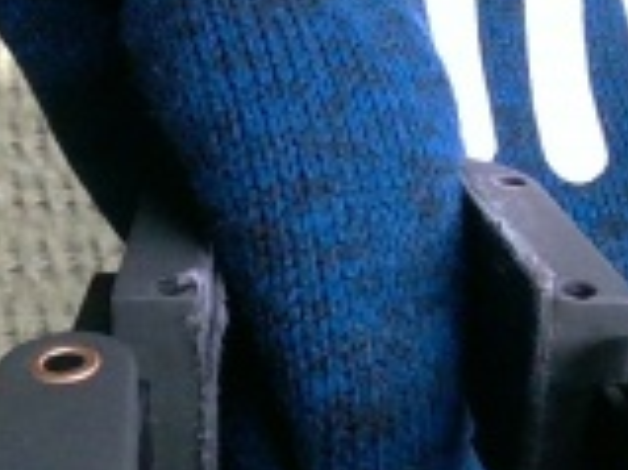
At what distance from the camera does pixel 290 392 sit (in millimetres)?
82

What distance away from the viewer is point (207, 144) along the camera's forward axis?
0.08 m

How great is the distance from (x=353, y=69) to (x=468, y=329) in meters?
0.03

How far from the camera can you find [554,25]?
0.15 metres

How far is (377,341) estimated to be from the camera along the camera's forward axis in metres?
0.08

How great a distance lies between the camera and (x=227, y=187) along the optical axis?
3.20 inches

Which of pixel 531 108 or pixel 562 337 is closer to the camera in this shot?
pixel 562 337

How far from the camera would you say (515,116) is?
0.466 ft

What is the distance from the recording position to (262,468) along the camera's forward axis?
0.09 meters

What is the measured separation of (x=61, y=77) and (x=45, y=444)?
5.3 centimetres

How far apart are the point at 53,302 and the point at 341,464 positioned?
231mm

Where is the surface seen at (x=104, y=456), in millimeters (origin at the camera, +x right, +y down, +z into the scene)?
(-14, 15, 59)

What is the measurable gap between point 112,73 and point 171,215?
21 millimetres

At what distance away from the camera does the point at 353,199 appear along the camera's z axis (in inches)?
3.26

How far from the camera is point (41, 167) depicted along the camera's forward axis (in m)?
0.32

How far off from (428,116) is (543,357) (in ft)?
0.10

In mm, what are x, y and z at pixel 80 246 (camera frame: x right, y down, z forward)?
(-86, 4, 311)

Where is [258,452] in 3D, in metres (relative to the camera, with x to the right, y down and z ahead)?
(-0.006, 0.021, 0.086)

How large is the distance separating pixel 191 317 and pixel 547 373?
3.1 cm
